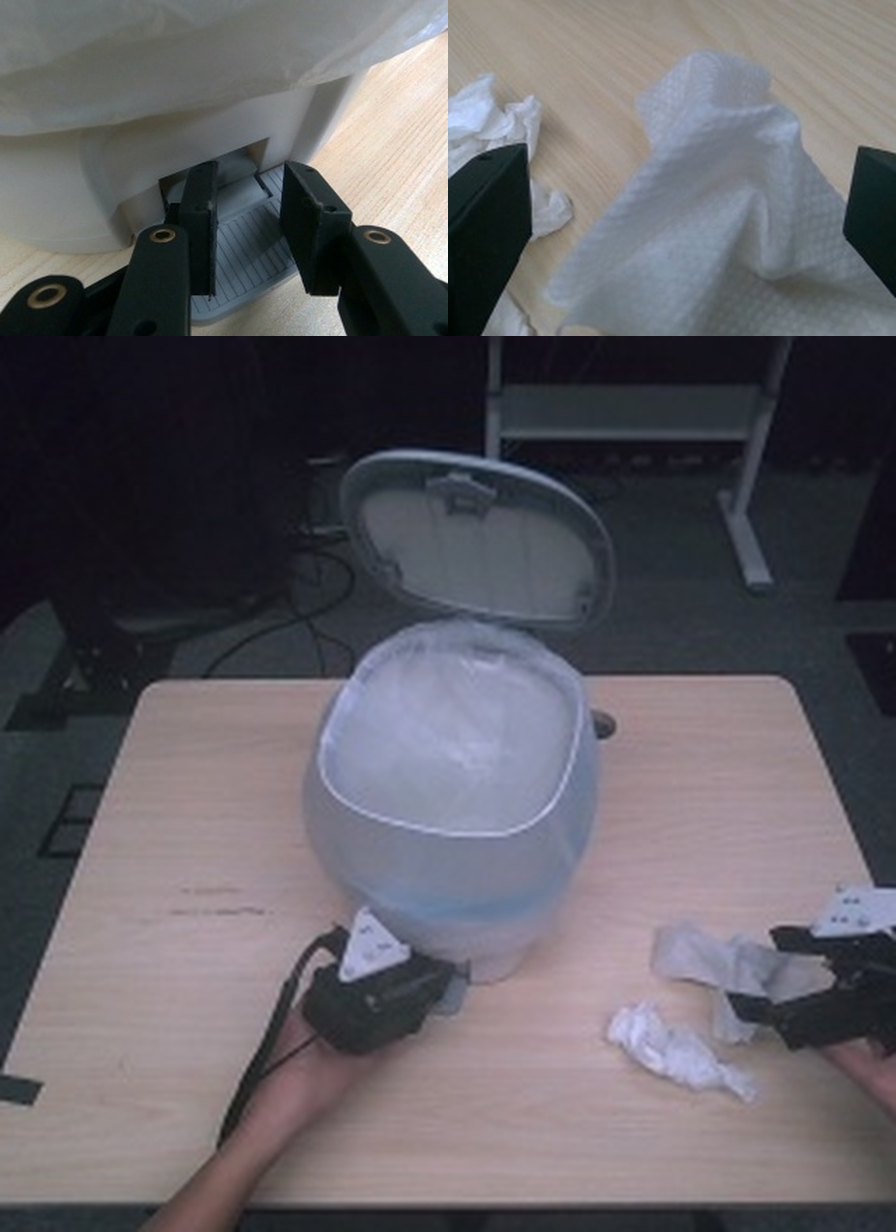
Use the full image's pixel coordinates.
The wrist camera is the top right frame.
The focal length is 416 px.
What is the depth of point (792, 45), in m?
0.202
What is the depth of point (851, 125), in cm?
17.7
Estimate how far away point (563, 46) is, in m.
0.209
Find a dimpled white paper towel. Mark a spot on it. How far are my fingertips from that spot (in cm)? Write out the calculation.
Where the fingertips would meet: at (680, 160), depth ≈ 11.2 cm
Dimpled white paper towel: at (731, 222), depth ≈ 12.1 cm
Forward = object depth − fingertip depth = 12.1 − 11.2 = 0.9 cm
Right of the fingertips ≈ 1.6 cm
Down from the fingertips ≈ 1.9 cm
Straight-line distance = √(forward² + right² + down²) = √(0.9² + 1.6² + 1.9²) = 2.6 cm
